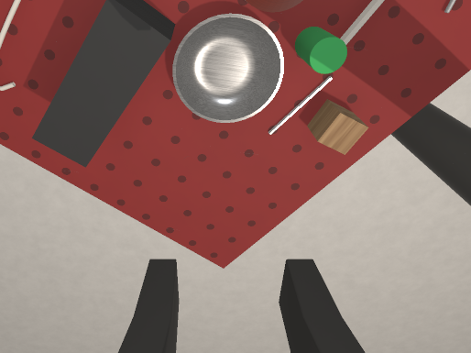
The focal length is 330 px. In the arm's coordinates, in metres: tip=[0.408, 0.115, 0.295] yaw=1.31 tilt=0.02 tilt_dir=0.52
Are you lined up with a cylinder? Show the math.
Cylinder: at (321, 49)
Where the gripper would land: (206, 74)
Error right in the image: about 0.094 m
Error up in the image: about 0.032 m
Image right, in the arm's axes = (cos(yaw), sin(yaw)) = (cos(1.31), sin(1.31)) = (0.258, 0.966)
Image up, in the arm's axes = (-sin(yaw), cos(yaw)) = (-0.966, 0.258)
Move = error right * image right + error up * image up = 0.094 * (0.258, 0.966) + 0.032 * (-0.966, 0.258) = (-0.007, 0.099) m
Target = tip + move = (0.408, 0.115) + (-0.007, 0.099) = (0.401, 0.214) m
Length of the move = sqrt((-0.007)^2 + 0.099^2) = 0.099 m
Lined up (within 0.02 m)? 0.099 >= 0.02, so no
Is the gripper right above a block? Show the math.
Block: at (104, 76)
Where the gripper would land: (206, 74)
Error right in the image: about -0.082 m
Error up in the image: about 0.021 m
Image right, in the arm's axes = (cos(yaw), sin(yaw)) = (cos(1.31), sin(1.31)) = (0.258, 0.966)
Image up, in the arm's axes = (-sin(yaw), cos(yaw)) = (-0.966, 0.258)
Move = error right * image right + error up * image up = -0.082 * (0.258, 0.966) + 0.021 * (-0.966, 0.258) = (-0.041, -0.074) m
Target = tip + move = (0.408, 0.115) + (-0.041, -0.074) = (0.367, 0.041) m
Length of the move = sqrt((-0.041)^2 + (-0.074)^2) = 0.085 m
Lined up (within 0.02 m)? 0.085 >= 0.02, so no
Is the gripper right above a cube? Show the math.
Cube: at (336, 126)
Where the gripper would land: (206, 74)
Error right in the image: about 0.126 m
Error up in the image: about -0.045 m
Image right, in the arm's axes = (cos(yaw), sin(yaw)) = (cos(1.31), sin(1.31)) = (0.258, 0.966)
Image up, in the arm's axes = (-sin(yaw), cos(yaw)) = (-0.966, 0.258)
Move = error right * image right + error up * image up = 0.126 * (0.258, 0.966) + (-0.045) * (-0.966, 0.258) = (0.076, 0.110) m
Target = tip + move = (0.408, 0.115) + (0.076, 0.110) = (0.484, 0.225) m
Length of the move = sqrt(0.076^2 + 0.110^2) = 0.134 m
Lined up (within 0.02 m)? 0.134 >= 0.02, so no
